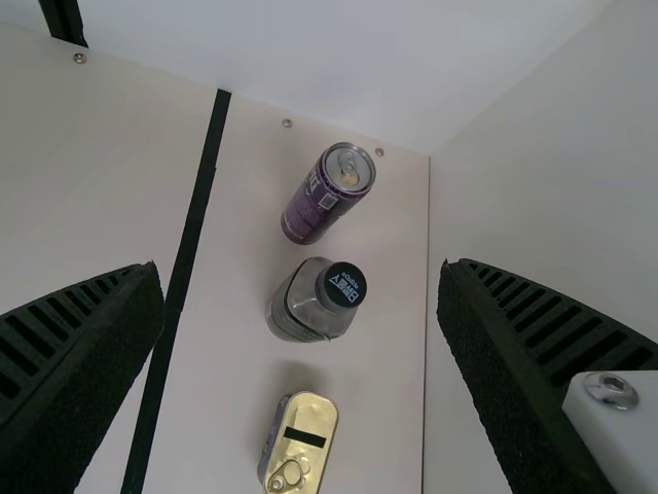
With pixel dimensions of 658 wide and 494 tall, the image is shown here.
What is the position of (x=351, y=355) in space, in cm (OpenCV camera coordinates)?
(2.5, 12.9, 48.0)

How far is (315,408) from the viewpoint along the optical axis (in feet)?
1.318

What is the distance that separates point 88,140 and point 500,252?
0.470 m

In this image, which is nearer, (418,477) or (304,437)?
(304,437)

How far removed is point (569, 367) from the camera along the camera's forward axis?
2.78 inches

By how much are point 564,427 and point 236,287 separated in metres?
0.421

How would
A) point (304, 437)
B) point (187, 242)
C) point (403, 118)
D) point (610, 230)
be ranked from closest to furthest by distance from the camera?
point (610, 230), point (304, 437), point (187, 242), point (403, 118)

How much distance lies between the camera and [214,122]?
0.509 m

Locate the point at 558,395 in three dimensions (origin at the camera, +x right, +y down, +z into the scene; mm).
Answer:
(38, 25, 66)

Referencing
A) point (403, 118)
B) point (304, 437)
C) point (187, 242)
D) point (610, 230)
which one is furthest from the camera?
point (403, 118)

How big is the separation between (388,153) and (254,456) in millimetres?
428

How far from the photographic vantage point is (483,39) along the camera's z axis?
0.424m

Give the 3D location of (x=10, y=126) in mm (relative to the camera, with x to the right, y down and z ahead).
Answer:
(-339, -128, 425)

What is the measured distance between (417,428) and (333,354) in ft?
0.451

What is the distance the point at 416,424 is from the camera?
484 millimetres

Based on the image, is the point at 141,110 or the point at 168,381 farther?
the point at 141,110

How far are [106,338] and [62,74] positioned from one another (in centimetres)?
50.9

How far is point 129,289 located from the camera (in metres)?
0.095

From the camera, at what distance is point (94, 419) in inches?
3.03

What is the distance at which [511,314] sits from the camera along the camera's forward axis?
0.088 metres

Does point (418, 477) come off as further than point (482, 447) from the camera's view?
Yes

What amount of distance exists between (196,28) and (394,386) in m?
0.471

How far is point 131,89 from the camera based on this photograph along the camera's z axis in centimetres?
48.4
